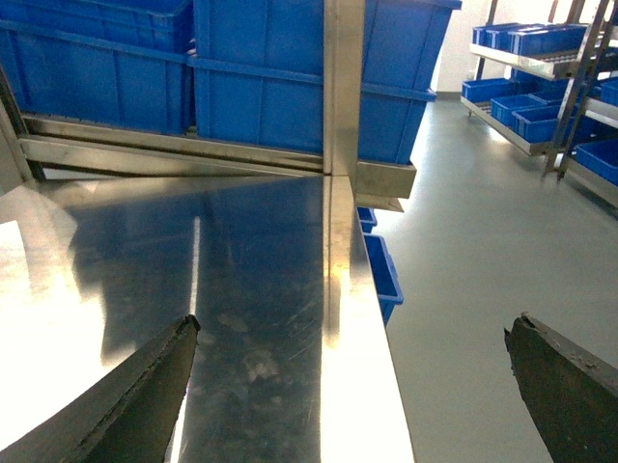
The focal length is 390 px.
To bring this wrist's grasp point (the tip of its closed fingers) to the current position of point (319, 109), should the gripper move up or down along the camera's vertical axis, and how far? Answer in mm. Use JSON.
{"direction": "up", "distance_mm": 280}

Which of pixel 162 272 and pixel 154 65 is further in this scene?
pixel 154 65

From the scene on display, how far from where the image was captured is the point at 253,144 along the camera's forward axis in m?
0.79

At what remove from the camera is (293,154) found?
0.78 meters

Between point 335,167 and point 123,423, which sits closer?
point 123,423

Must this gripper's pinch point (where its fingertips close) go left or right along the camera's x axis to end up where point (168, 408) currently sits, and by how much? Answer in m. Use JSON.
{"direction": "left", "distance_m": 0.042}

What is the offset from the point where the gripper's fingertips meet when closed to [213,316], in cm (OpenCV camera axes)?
(-11.4, 5.8, 30.3)

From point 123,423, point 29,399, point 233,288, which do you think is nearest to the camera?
point 123,423

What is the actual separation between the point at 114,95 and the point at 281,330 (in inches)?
26.93

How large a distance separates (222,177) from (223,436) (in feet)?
1.79

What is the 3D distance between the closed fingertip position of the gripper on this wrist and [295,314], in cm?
31.3

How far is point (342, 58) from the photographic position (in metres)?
0.64

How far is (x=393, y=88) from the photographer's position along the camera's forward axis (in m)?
0.74

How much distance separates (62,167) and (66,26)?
0.879 feet

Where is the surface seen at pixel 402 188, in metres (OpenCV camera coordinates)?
(0.186, -0.109, 0.820)

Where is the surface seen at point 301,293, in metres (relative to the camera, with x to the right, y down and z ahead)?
(-0.015, 0.061, 0.439)

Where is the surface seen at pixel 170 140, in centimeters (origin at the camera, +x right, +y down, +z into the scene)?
(-28.3, -19.6, 75.8)

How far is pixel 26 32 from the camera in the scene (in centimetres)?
72.7

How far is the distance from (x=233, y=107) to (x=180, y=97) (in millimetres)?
128

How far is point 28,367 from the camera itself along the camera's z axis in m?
0.34

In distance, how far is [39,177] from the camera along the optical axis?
762mm

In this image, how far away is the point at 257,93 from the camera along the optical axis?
2.448 feet

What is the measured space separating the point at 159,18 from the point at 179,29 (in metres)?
0.04

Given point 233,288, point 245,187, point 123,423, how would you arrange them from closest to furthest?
point 123,423 → point 233,288 → point 245,187

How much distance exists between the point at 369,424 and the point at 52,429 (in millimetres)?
269

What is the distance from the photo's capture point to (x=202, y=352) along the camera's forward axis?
361 mm

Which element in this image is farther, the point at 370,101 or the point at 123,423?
the point at 370,101
